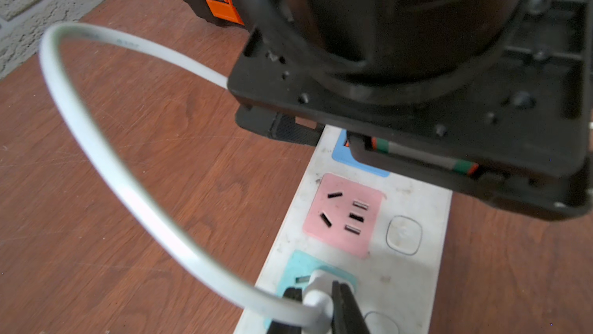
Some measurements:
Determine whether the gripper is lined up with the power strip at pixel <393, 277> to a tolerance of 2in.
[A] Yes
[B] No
A
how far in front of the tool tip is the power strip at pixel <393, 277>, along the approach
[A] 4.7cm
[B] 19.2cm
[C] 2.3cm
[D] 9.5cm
C
